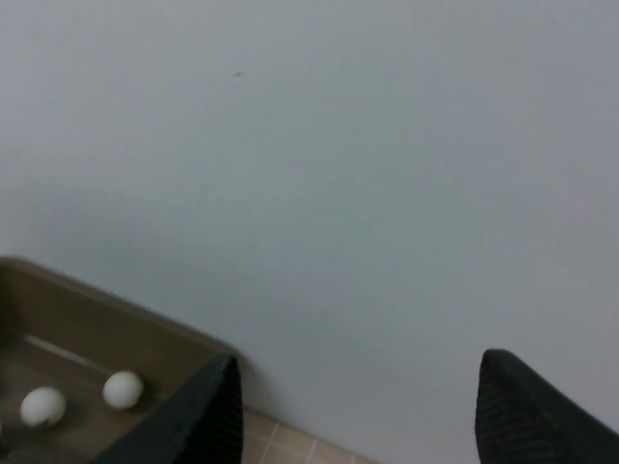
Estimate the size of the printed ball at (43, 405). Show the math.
True size ≈ 3.8 cm
Opposite edges: (43, 386), (43, 425)
Size in pixels = 425 − 386 = 39 px
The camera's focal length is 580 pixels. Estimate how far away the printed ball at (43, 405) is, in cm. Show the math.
Distance from the camera = focal length × true size ÷ size in pixels = 580 × 3.8 ÷ 39 = 56.5 cm
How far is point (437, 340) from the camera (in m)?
0.566
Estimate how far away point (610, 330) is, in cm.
51.6
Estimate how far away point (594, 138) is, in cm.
42.8
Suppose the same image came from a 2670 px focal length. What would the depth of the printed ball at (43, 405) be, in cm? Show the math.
Distance from the camera = focal length × true size ÷ size in pixels = 2670 × 3.8 ÷ 39 = 260.2 cm
